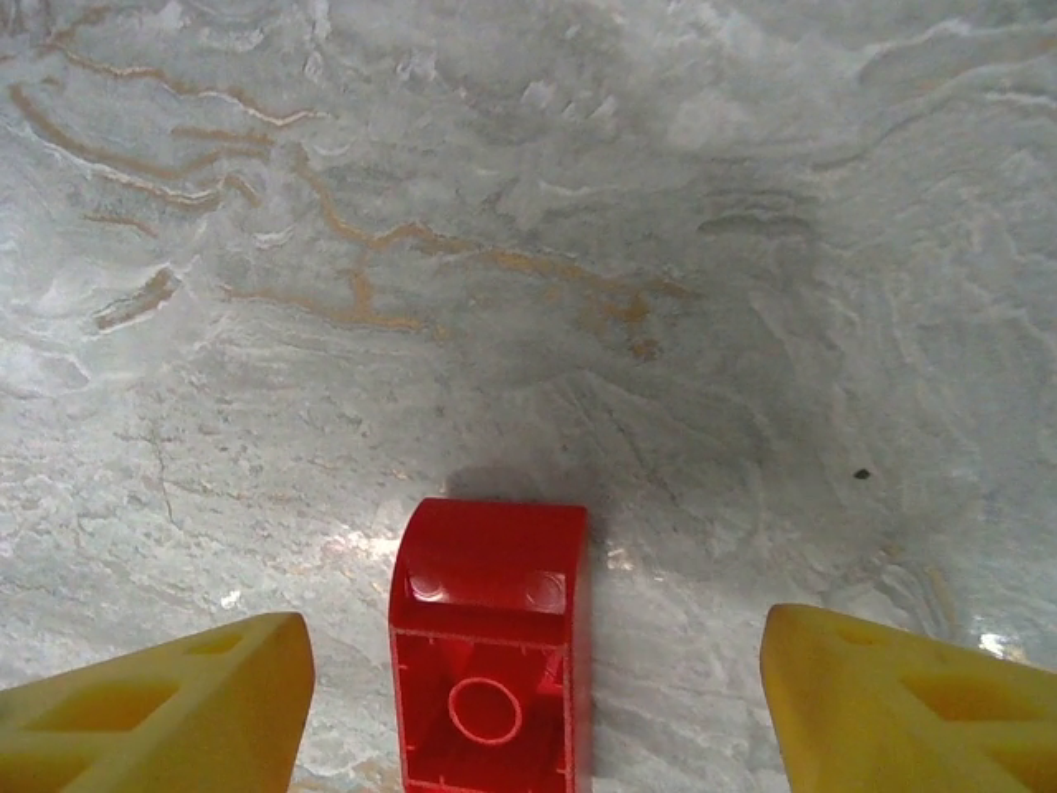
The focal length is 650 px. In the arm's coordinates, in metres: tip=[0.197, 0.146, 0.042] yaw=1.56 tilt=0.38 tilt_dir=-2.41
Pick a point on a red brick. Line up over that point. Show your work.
Red brick: at (488, 661)
Going straight down, the gripper lands at: (556, 604)
Error right in the image ≈ -0.012 m
Error up in the image ≈ -0.012 m
Image right, in the arm's axes = (cos(yaw), sin(yaw)) = (cos(1.56), sin(1.56)) = (0.011, 1.000)
Image up, in the arm's axes = (-sin(yaw), cos(yaw)) = (-1.000, 0.011)
Move = error right × image right + error up × image up = -0.012 × (0.011, 1.000) + (-0.012) × (-1.000, 0.011) = (0.012, -0.012) m
Target = tip + move = (0.197, 0.146) + (0.012, -0.012) = (0.209, 0.134) m
Distance to move = √(0.012² + (-0.012)²) = 0.017 m
Lined up before moving (within 0.02 m)? 0.017 < 0.02, so yes
